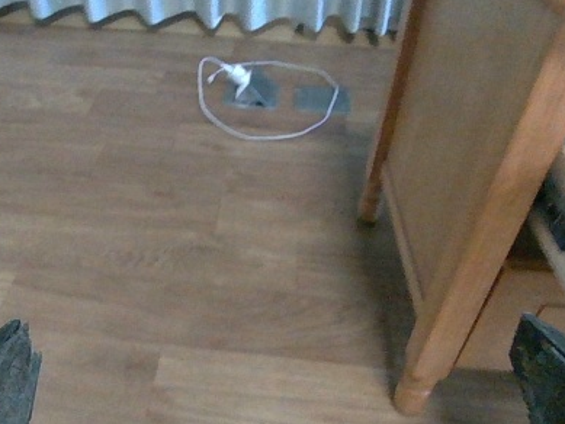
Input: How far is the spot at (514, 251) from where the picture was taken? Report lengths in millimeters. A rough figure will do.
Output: That's 523 mm.
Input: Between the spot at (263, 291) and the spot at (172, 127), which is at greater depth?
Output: the spot at (172, 127)
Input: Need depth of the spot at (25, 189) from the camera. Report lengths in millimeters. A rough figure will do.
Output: Roughly 972 mm.
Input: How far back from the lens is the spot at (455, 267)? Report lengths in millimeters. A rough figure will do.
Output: The depth is 541 mm.
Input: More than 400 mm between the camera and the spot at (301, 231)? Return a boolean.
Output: true
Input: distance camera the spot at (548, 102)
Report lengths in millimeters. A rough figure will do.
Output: Maybe 424 mm.
